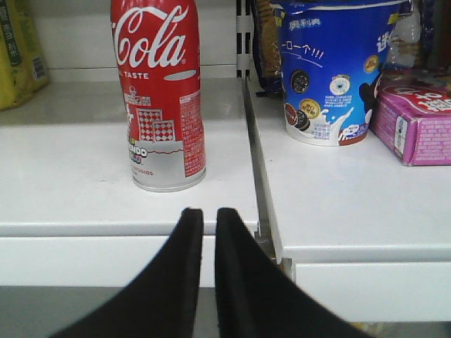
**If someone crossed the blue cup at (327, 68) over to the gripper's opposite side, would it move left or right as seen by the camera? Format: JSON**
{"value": "left"}

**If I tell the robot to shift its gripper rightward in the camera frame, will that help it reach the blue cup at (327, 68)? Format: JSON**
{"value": "yes"}

